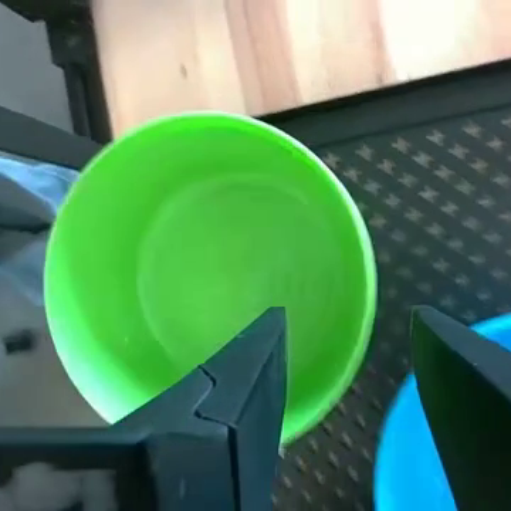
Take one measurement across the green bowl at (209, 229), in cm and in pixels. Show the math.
Actual size ≈ 11.8 cm
Edge pixels: (47, 253), (375, 293)
Size in pixels = √((375 - 47)² + (293 - 253)²) = 330 px
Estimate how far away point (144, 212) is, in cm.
19.5
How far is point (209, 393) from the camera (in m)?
0.065
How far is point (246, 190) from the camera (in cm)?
20.3
